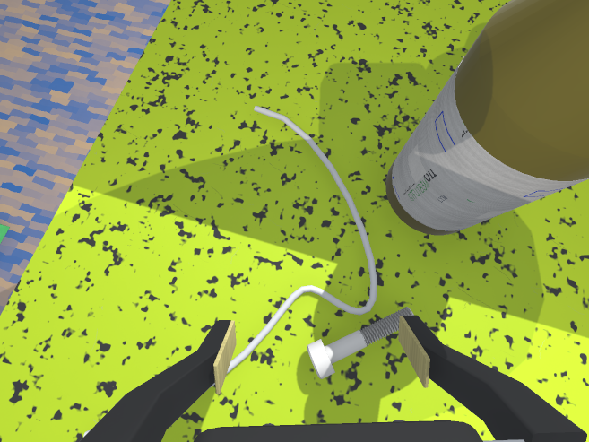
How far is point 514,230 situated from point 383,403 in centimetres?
14.0

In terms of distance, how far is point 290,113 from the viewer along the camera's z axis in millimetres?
216

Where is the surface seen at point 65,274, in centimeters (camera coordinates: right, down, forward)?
(-14.9, 3.5, 19.3)

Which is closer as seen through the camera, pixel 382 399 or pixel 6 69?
pixel 382 399

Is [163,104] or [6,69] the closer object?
[163,104]

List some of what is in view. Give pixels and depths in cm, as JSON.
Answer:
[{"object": "bottle", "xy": [522, 108], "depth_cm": 8.2}, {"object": "bolt", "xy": [352, 342], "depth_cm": 16.3}]

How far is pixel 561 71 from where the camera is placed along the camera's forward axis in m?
0.07

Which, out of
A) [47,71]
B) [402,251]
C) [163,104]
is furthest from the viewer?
[47,71]

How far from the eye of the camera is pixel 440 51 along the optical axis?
22.5 cm

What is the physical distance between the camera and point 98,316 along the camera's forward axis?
18.6 cm

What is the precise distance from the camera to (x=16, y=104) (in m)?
1.21

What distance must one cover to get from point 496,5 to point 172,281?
1.107 feet

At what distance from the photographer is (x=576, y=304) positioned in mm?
176

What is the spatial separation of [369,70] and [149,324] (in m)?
0.24

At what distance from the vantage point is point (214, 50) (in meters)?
0.23

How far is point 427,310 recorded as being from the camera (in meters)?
0.18

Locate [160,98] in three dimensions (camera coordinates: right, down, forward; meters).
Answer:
(-0.104, -0.095, 0.223)
